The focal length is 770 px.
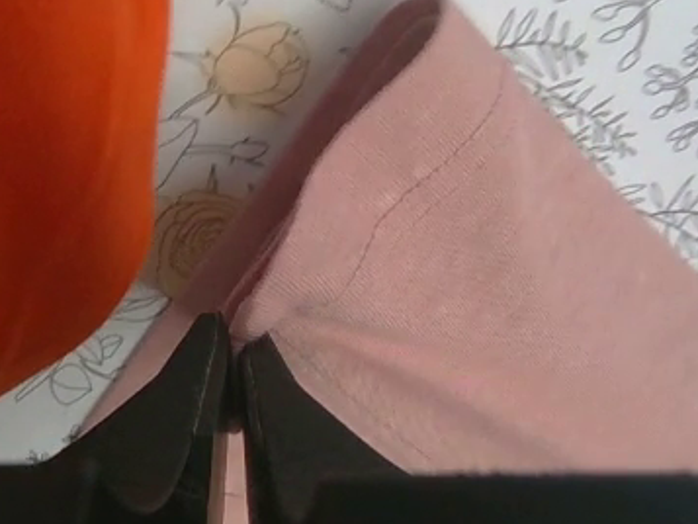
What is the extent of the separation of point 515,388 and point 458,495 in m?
0.161

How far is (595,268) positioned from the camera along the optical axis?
0.192 meters

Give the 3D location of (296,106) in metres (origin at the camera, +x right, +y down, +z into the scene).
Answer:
(-0.011, -0.032, 0.155)

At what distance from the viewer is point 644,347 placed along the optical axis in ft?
0.678

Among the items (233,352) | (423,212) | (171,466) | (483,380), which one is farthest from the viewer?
(483,380)

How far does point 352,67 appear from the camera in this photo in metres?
0.154

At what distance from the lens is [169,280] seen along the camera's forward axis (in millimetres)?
159

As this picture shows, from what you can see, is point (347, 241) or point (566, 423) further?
point (566, 423)

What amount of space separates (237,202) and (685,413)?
0.458 ft

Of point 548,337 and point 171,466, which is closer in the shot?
point 171,466

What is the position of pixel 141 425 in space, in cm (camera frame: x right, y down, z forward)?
(-2.4, 1.9, 8.8)

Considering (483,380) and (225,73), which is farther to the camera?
(483,380)

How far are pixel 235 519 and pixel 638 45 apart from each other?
5.47 inches

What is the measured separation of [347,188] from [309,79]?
0.024 meters

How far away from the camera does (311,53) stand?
15.3 centimetres

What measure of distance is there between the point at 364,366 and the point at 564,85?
0.248 feet

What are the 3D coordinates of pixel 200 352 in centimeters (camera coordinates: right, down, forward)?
(-2.3, 1.4, 11.9)

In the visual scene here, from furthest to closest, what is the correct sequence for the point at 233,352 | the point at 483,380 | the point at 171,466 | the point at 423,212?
the point at 483,380 → the point at 423,212 → the point at 233,352 → the point at 171,466

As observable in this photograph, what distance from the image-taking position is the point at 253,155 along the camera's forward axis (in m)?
0.156

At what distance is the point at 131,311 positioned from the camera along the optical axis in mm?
159

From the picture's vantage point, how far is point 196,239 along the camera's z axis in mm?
158

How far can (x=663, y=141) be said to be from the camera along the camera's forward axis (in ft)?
0.626

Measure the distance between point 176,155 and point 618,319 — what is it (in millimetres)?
117
